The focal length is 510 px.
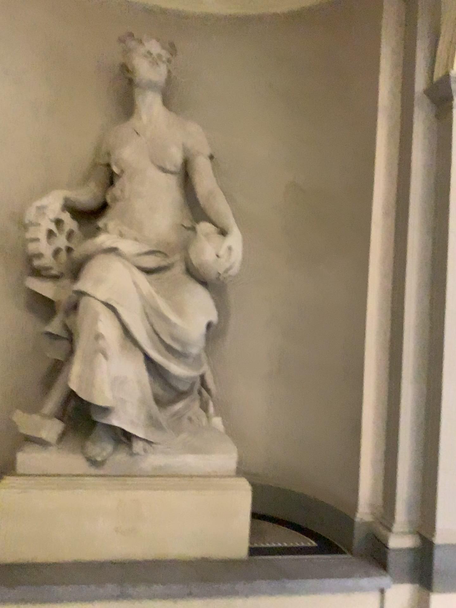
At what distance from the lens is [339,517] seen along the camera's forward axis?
3584 millimetres

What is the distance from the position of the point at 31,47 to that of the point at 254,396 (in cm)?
333

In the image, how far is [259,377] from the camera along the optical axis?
13.9ft

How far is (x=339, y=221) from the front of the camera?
3.94 m

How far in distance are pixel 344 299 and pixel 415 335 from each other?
2.12ft

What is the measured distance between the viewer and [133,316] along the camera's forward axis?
119 inches

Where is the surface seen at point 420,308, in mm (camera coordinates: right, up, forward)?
(1280, -44, 3379)

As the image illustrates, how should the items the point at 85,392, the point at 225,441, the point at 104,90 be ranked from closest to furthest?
the point at 85,392 < the point at 225,441 < the point at 104,90

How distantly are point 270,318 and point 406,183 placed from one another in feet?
4.92

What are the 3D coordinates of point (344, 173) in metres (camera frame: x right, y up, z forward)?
(0.90, 1.00, 3.94)

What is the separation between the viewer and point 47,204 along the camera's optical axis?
11.5ft

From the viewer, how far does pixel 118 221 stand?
3678 millimetres

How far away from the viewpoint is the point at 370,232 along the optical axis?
11.7 ft

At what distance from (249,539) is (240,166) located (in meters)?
2.97

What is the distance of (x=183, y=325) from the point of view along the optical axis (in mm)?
3162

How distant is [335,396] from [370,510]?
0.82 metres

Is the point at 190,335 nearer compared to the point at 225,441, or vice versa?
the point at 190,335

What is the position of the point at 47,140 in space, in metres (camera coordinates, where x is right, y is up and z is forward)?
(-1.45, 1.30, 4.05)

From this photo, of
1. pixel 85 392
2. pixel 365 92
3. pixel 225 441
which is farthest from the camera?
pixel 365 92

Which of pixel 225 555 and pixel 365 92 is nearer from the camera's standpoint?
pixel 225 555

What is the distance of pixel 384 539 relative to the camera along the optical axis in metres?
3.31

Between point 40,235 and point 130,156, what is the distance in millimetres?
872

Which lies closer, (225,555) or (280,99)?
(225,555)
